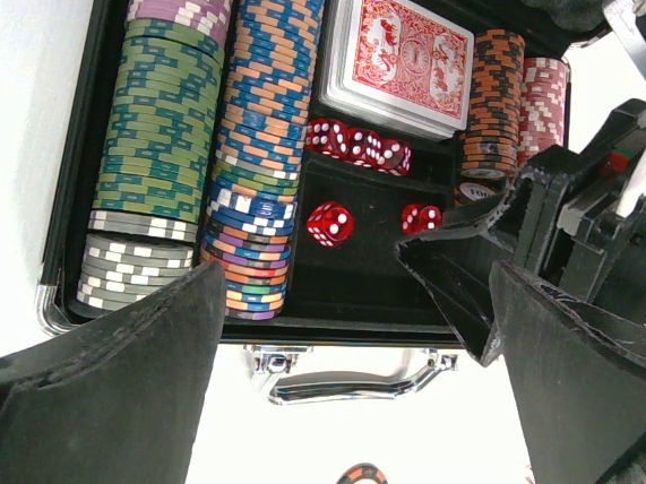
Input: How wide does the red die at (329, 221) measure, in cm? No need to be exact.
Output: 2 centimetres.
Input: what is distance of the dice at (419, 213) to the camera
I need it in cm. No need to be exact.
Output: 29 centimetres.
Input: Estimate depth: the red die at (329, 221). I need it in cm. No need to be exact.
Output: 25 centimetres.
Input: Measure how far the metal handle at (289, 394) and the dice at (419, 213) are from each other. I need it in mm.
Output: 123 millimetres.
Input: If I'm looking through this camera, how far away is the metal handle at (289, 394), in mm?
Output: 250 millimetres.
